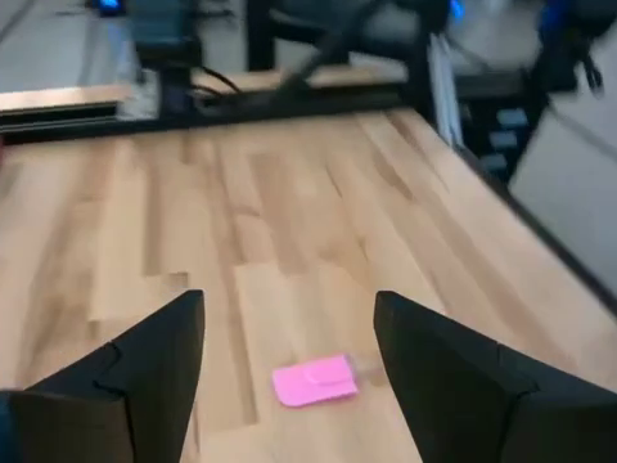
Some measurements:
Q1. Report the longest visible dimension of the pink block. In cm, please.
A1. 5.9 centimetres

Q2. What would you say the width of the pink block is in cm?
A2. 3.0 centimetres

